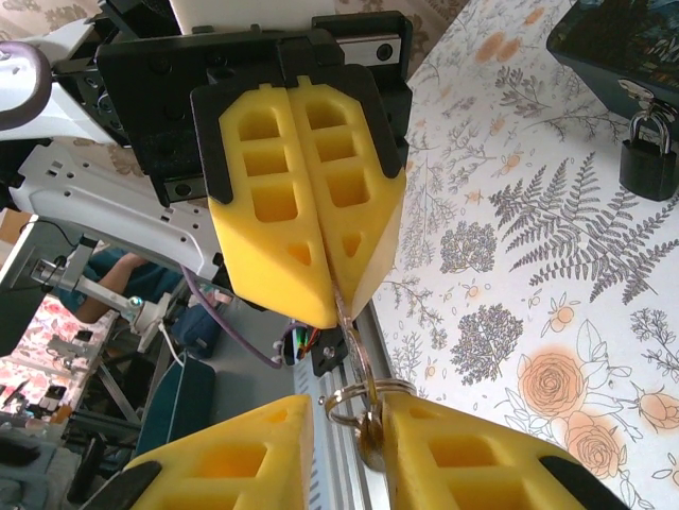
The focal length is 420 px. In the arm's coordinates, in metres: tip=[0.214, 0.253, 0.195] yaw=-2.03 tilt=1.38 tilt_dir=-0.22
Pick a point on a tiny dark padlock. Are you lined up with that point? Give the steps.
Tiny dark padlock: at (648, 168)
Going straight down, the gripper lands: below the picture
Offset right in the picture ~ 0.084 m
Offset up in the picture ~ 0.157 m
Picture right, in the arm's axes = (cos(yaw), sin(yaw)) = (cos(-2.03), sin(-2.03)) = (-0.443, -0.896)
Picture up, in the arm's axes = (-sin(yaw), cos(yaw)) = (0.896, -0.443)
Move = offset right * picture right + offset up * picture up = 0.084 * (-0.443, -0.896) + 0.157 * (0.896, -0.443) = (0.103, -0.145) m
New position = tip + move = (0.214, 0.253) + (0.103, -0.145) = (0.317, 0.108) m
Length of the move = sqrt(0.103**2 + (-0.145)**2) = 0.178 m
Lined up (within 0.02 m)? 0.178 >= 0.02, so no
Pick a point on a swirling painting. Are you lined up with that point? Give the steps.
Swirling painting: at (621, 43)
Going straight down, the gripper lands: below the picture
Offset right in the picture ~ 0.113 m
Offset up in the picture ~ 0.192 m
Picture right, in the arm's axes = (cos(yaw), sin(yaw)) = (cos(-2.03), sin(-2.03)) = (-0.443, -0.896)
Picture up, in the arm's axes = (-sin(yaw), cos(yaw)) = (0.896, -0.443)
Move = offset right * picture right + offset up * picture up = 0.113 * (-0.443, -0.896) + 0.192 * (0.896, -0.443) = (0.122, -0.186) m
New position = tip + move = (0.214, 0.253) + (0.122, -0.186) = (0.336, 0.067) m
Length of the move = sqrt(0.122**2 + (-0.186)**2) = 0.222 m
Lined up (within 0.02 m)? 0.222 >= 0.02, so no
